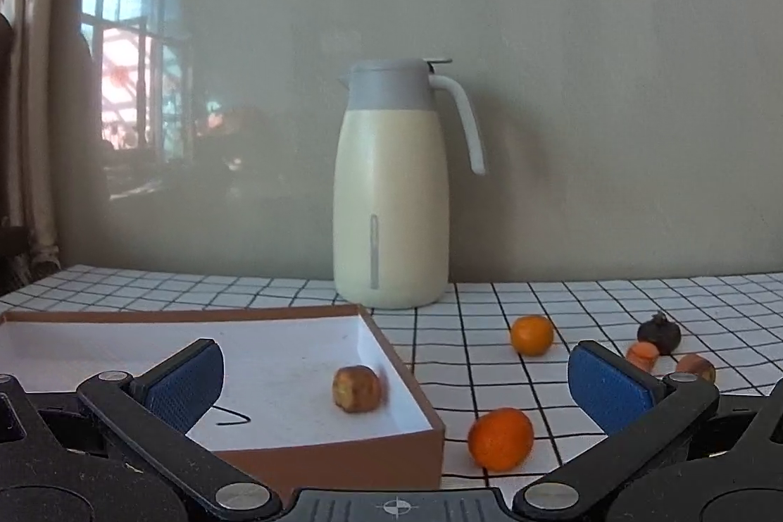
**If the tangerine @ (501, 438) and the grey lid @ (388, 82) swapped places, would the tangerine @ (501, 438) end up closer to the camera than it is now?**
no

**Suppose the cream thermos jug and the tangerine @ (501, 438) traded spots. Would the cream thermos jug then be nearer the camera than the tangerine @ (501, 438)?**
yes

**After exchanging the two side halves of this picture, would the right half contain the part of the brown box @ (274, 422)?**
yes

